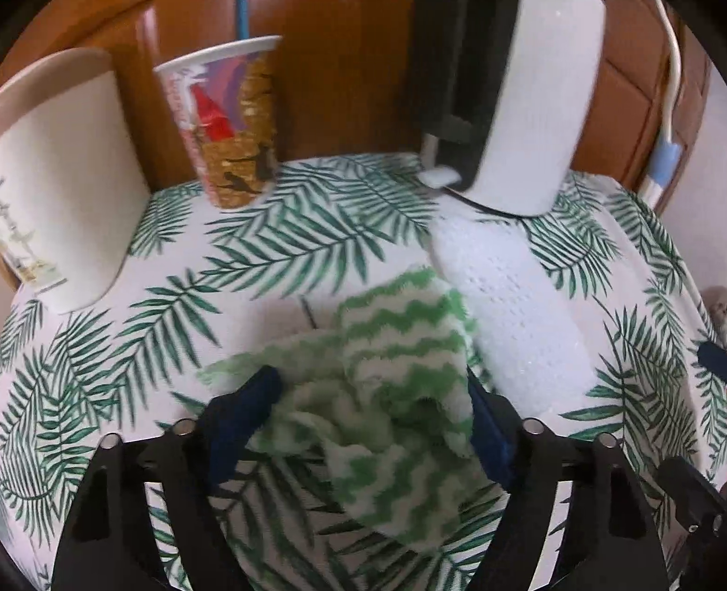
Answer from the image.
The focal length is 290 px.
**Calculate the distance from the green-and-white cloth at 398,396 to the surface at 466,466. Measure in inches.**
1.7 in.

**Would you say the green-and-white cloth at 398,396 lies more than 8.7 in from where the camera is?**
No.

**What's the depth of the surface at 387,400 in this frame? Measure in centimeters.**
9.3 cm.

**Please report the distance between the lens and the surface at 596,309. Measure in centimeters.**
15.6 cm.

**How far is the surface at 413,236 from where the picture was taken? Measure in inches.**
7.4 in.

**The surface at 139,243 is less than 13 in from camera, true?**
Yes.

